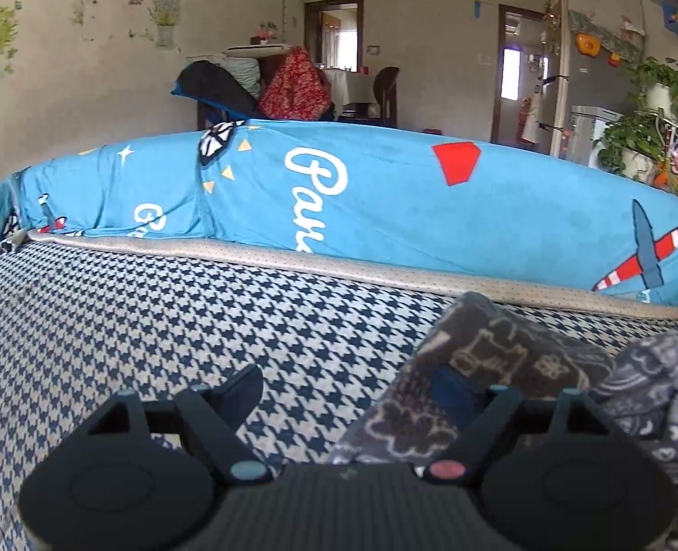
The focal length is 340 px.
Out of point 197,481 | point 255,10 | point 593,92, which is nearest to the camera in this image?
point 197,481

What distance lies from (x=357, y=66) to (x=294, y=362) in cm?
451.9

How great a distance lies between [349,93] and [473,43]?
2.47 meters

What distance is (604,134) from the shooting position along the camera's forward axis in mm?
1061

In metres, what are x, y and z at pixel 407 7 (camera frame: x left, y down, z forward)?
(-0.810, -3.321, 3.111)

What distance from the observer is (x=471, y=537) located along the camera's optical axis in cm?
3.8

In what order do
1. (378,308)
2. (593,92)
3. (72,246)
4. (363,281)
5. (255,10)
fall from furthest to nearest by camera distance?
1. (255,10)
2. (593,92)
3. (72,246)
4. (363,281)
5. (378,308)

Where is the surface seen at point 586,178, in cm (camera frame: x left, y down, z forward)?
(-31.5, -12.9, 33.2)

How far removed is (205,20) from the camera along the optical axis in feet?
5.86

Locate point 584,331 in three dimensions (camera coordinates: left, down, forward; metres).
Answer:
(-0.281, 0.060, 0.306)

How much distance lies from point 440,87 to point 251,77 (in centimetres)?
275.8

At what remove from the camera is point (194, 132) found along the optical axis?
45.2 centimetres

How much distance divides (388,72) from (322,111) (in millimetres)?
879

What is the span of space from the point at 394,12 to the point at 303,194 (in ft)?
14.09

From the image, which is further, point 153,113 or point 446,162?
point 153,113

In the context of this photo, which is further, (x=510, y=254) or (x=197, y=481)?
(x=510, y=254)

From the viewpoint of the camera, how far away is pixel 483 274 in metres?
0.39

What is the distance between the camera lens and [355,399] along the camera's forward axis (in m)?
0.26

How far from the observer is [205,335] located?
0.32 metres

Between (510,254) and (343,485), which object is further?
(510,254)

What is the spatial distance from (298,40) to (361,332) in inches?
147.92

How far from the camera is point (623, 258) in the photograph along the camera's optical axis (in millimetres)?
331

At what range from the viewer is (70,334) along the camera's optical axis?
312mm
